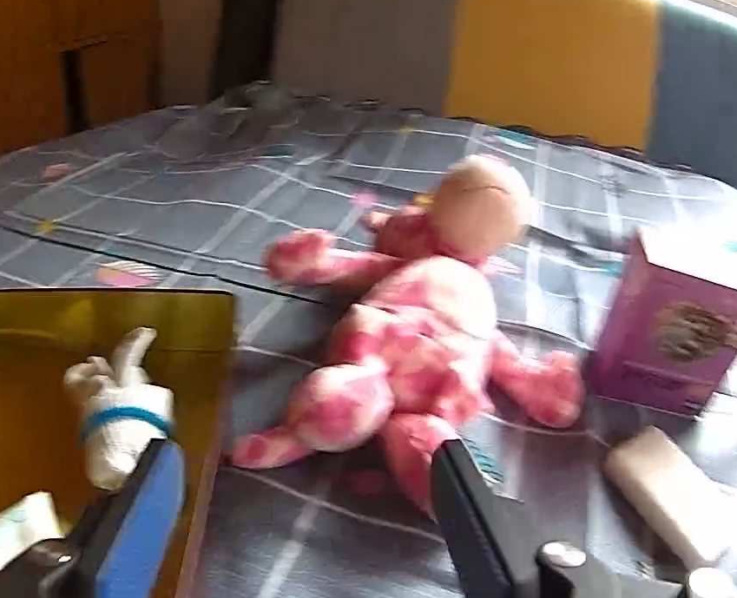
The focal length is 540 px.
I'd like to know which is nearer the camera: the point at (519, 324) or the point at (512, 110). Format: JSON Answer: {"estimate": "point at (519, 324)"}
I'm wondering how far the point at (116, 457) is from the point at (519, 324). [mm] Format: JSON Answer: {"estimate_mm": 319}
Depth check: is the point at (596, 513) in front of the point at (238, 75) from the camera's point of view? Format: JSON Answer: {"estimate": true}
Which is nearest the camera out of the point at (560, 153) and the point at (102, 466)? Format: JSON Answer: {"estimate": "point at (102, 466)"}
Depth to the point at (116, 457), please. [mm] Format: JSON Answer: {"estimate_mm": 233}
